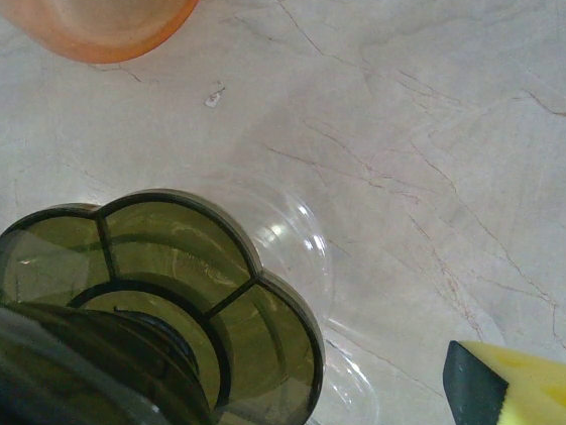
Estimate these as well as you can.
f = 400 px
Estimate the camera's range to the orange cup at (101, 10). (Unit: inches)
7.3 inches
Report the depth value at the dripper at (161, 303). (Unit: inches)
3.9 inches
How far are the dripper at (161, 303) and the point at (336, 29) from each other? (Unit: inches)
5.6 inches
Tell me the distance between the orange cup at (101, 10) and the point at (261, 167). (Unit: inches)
4.2 inches
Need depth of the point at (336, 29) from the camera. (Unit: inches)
7.0 inches
